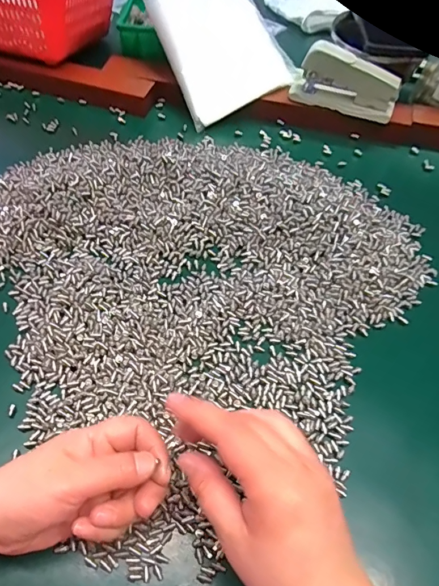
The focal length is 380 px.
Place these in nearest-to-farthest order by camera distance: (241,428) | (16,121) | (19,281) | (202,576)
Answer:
1. (241,428)
2. (202,576)
3. (19,281)
4. (16,121)

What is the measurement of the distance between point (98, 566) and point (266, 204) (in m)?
0.37

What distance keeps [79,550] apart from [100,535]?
0.05 metres

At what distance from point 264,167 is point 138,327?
0.26 meters

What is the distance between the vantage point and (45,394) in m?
0.29

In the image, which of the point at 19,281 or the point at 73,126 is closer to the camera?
the point at 19,281

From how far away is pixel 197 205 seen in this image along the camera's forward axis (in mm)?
442

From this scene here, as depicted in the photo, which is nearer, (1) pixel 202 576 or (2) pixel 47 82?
(1) pixel 202 576

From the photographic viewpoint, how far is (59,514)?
186 millimetres

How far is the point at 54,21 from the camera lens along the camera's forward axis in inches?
20.41

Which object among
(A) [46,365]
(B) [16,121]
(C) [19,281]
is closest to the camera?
(A) [46,365]

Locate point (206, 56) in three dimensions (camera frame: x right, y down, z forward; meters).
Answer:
(-0.024, -0.297, 0.572)

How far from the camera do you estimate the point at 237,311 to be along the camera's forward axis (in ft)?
1.22

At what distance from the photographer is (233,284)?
39.0cm

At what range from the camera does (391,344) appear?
518 millimetres

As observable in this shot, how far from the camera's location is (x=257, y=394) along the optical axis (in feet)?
1.05

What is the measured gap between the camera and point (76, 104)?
0.56m

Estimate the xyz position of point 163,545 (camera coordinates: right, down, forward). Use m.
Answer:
(-0.038, 0.177, 0.238)

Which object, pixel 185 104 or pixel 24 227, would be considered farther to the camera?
pixel 185 104

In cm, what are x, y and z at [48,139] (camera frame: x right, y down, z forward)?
(-22.4, -19.1, 51.7)

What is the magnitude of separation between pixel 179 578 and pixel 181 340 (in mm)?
186

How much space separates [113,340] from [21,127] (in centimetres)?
36.6

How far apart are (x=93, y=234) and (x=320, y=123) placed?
13.24 inches
